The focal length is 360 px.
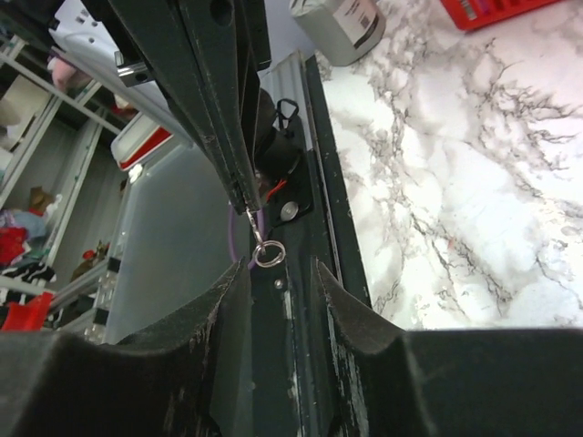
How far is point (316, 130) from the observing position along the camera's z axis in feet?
1.792

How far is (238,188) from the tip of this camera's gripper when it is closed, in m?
0.040

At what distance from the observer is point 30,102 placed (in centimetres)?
213.1

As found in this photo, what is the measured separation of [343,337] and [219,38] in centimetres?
11.6

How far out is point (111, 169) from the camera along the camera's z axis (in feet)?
9.235

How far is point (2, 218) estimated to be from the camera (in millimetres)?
1764

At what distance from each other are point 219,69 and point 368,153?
1.113 feet

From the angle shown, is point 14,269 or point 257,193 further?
point 14,269

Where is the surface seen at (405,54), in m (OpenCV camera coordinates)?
(0.155, -0.230, 0.491)

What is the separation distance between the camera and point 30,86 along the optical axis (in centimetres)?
216.0

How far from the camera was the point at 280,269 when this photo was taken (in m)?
0.453

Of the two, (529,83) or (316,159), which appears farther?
(316,159)

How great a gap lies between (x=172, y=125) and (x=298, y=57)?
28.3cm

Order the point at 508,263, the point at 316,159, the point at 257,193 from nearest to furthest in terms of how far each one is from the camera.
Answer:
the point at 257,193 → the point at 508,263 → the point at 316,159

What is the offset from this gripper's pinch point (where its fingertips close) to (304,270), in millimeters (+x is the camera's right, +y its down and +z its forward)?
(19, 41, 279)

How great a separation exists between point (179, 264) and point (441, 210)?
43.9 centimetres

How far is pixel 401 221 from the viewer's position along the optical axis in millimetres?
376

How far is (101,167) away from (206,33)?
118.29 inches

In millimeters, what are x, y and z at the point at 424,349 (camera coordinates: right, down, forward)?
(12, 12, 32)

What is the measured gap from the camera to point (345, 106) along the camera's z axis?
0.524 metres

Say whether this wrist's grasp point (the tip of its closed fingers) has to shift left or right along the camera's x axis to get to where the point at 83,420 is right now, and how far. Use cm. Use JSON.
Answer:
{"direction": "left", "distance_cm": 1.6}

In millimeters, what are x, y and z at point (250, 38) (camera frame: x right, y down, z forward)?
(-20, -85, 166)

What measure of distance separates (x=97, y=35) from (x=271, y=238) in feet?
1.033

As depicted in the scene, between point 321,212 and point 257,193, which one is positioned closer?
point 257,193

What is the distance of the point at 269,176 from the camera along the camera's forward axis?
20.52 inches

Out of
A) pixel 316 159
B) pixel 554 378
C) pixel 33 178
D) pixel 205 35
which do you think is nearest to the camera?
pixel 554 378

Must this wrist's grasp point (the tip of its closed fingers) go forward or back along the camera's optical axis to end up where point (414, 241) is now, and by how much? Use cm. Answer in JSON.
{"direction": "forward", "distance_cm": 20.7}
